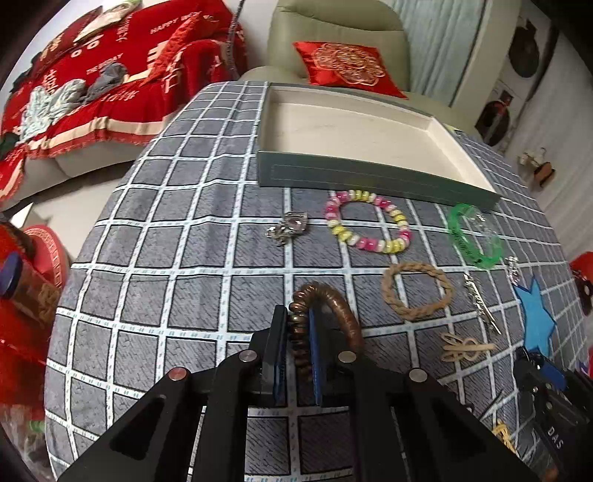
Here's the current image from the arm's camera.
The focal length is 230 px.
Depth estimate for the spot at (335, 173), please. Measure in meters. Answer in JSON. Answer: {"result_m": 0.177}
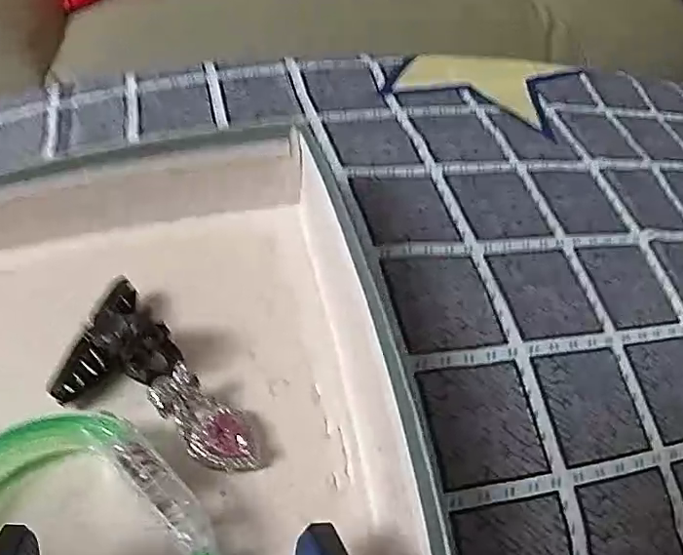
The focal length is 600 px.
Depth estimate for the spot at (207, 87), please. Measure in meters. Answer in JSON. Answer: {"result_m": 0.272}
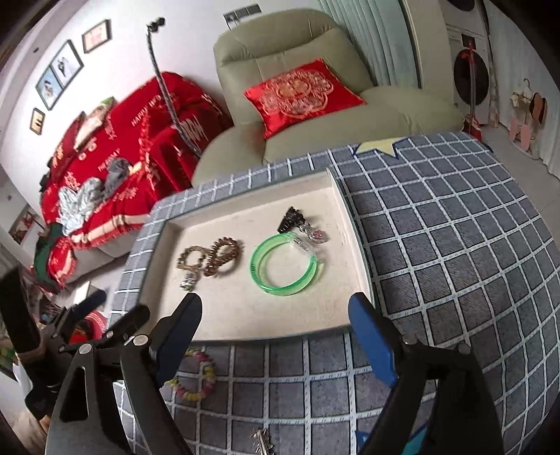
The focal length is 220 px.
Depth estimate for the spot at (333, 283), please. Measure in meters. Answer in JSON. Answer: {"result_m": 0.211}
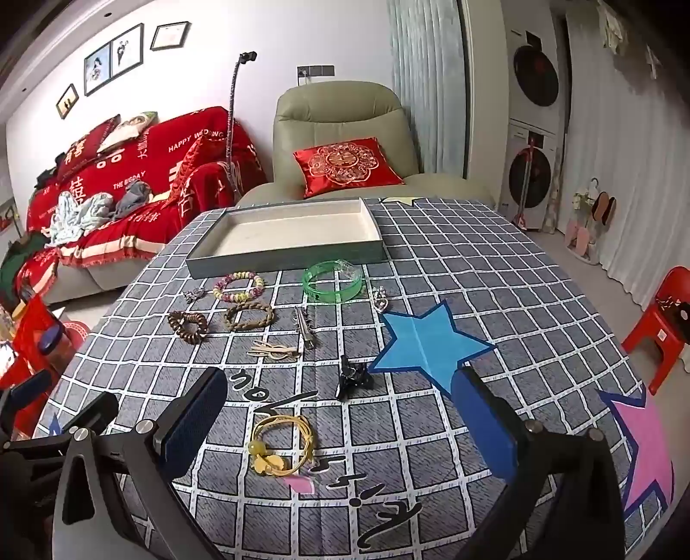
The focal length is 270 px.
Depth estimate for the spot at (391, 346), please. Measure in meters. Answer in JSON. Answer: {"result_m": 0.250}
